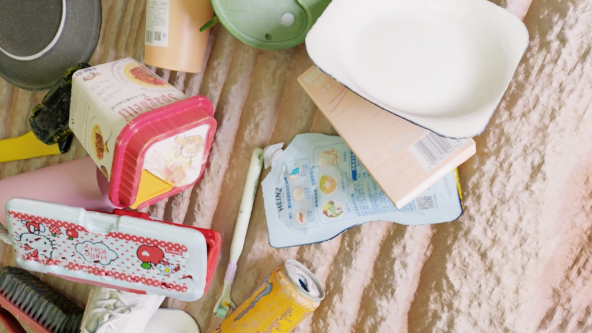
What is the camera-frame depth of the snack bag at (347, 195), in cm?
58.8
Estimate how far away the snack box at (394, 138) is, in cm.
55.1
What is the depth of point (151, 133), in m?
0.558
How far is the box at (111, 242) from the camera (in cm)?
59.4
